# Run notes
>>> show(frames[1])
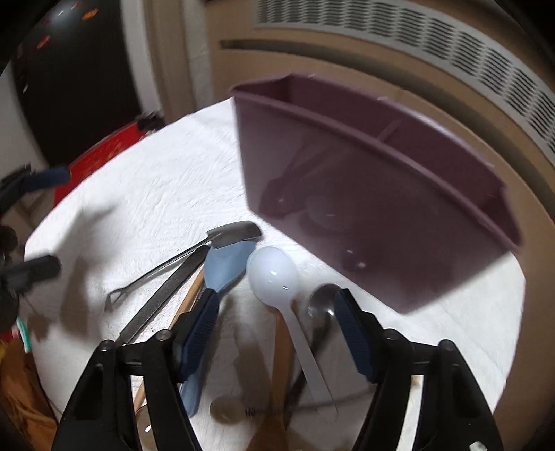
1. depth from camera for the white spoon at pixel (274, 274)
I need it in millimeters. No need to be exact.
163 mm
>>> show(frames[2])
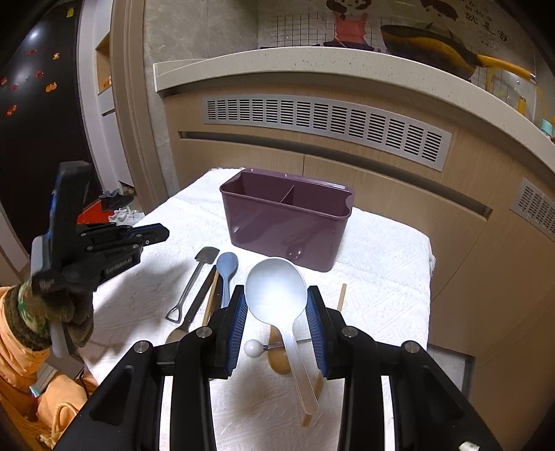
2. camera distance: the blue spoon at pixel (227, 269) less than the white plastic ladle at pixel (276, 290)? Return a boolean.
false
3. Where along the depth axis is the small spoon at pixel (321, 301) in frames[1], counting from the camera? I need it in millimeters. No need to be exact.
154 mm
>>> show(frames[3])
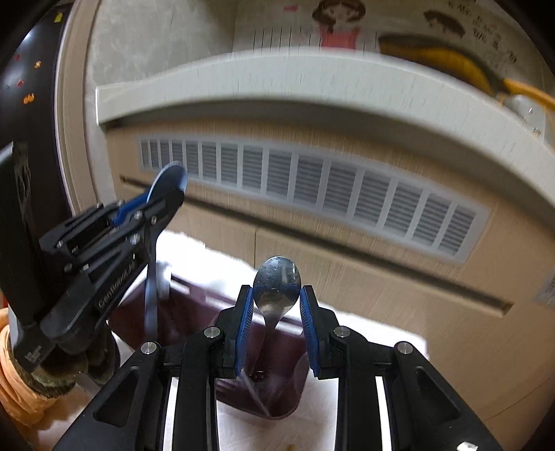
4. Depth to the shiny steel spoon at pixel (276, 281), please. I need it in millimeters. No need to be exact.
132 mm
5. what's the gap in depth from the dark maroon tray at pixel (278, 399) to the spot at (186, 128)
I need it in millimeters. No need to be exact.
160 mm
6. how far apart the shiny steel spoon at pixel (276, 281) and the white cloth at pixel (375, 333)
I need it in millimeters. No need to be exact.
237 mm
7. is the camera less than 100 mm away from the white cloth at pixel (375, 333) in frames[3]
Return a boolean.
false
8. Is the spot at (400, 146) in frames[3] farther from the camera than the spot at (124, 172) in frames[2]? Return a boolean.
false
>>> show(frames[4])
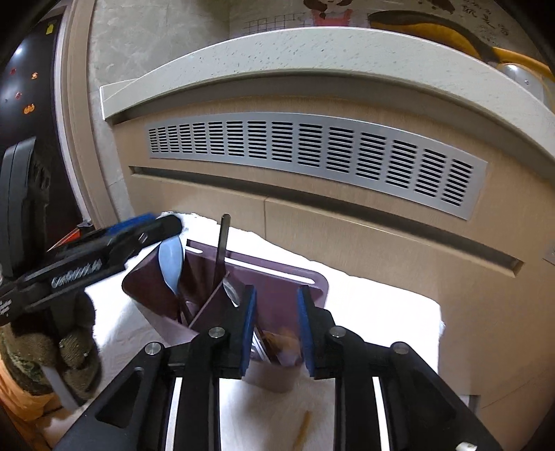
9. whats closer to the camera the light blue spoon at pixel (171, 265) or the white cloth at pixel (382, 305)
the light blue spoon
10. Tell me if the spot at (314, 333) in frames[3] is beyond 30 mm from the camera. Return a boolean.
true
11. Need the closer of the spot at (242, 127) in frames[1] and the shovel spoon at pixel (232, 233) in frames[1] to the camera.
the spot at (242, 127) in frames[1]
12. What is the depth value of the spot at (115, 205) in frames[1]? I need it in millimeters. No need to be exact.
211 mm
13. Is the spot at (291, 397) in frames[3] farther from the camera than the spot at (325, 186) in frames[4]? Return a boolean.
false
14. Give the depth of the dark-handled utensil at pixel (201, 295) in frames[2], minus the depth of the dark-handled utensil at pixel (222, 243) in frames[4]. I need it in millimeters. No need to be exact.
93 mm
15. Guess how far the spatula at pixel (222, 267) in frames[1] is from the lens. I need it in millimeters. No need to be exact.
156 mm
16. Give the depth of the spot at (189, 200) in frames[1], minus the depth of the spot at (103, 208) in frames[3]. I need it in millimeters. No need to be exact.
70 mm
